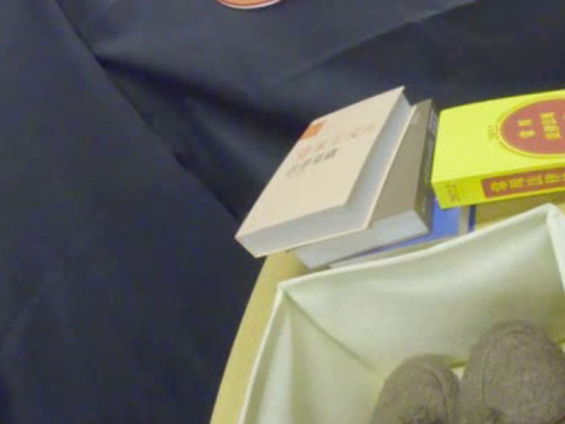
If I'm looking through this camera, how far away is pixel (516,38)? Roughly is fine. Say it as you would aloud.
Sixty-three centimetres.
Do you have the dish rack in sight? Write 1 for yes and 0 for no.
0
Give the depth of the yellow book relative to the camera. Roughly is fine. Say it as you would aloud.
Thirty-nine centimetres.
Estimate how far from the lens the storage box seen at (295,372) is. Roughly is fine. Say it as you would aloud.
Twenty-six centimetres.
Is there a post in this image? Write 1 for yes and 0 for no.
0
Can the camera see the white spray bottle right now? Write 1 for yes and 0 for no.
0
